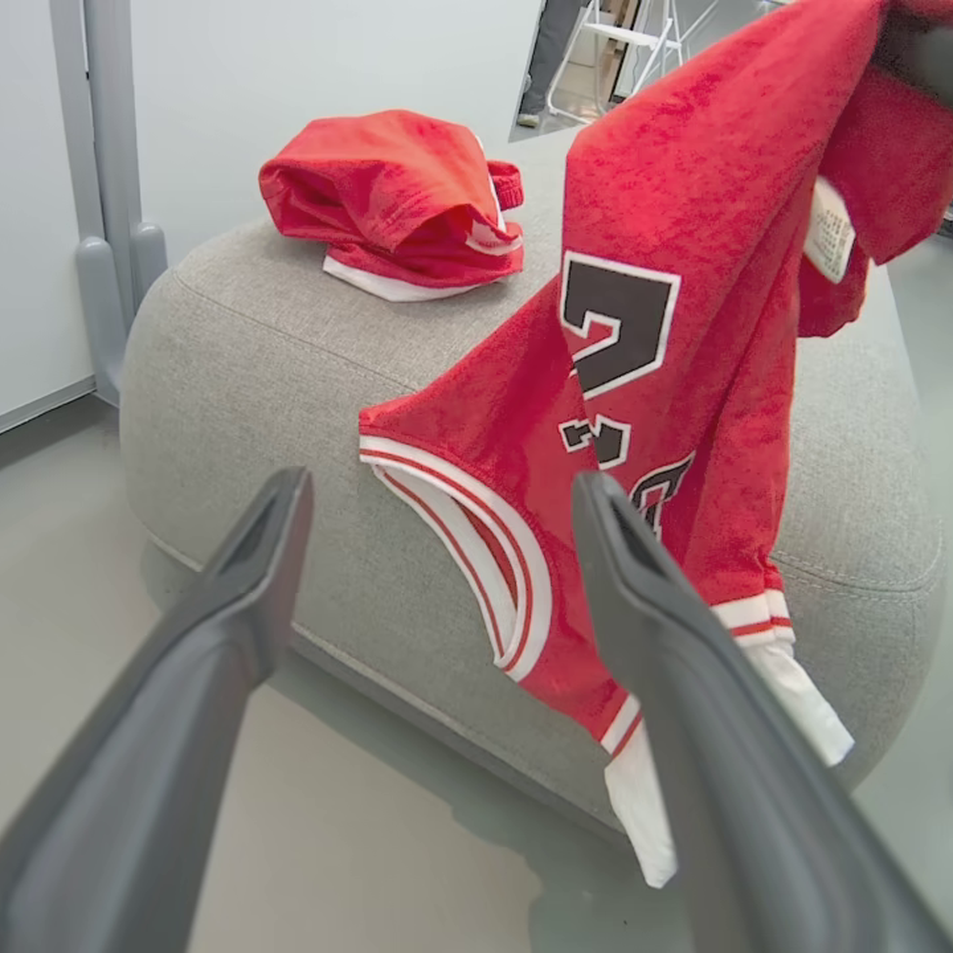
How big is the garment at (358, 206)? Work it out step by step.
Actual span ≈ 17.4 cm
Opposite edges: (269, 208), (519, 203)
Span in the image = √((519 - 269)² + (208 - 203)²) = 250 px
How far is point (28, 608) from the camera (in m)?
0.557
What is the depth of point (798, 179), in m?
0.189
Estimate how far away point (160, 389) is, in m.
0.427
